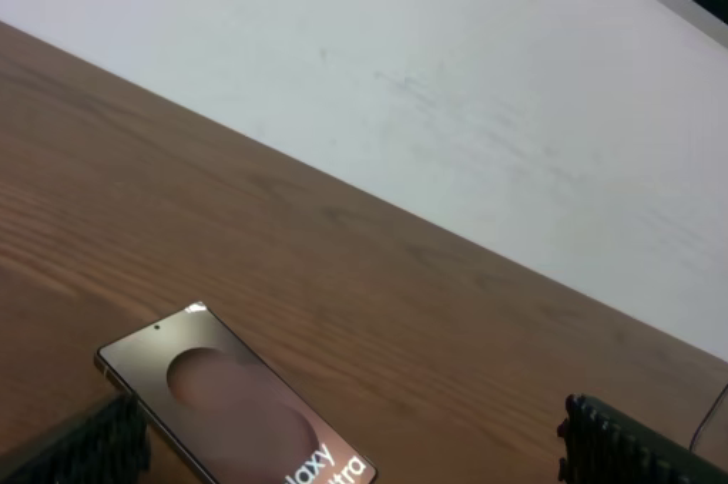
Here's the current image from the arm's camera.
Prompt: Sideways and up-down adjustment to point the claw at the phone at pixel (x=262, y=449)? A rough figure will do.
Response: left 54 millimetres, then down 134 millimetres

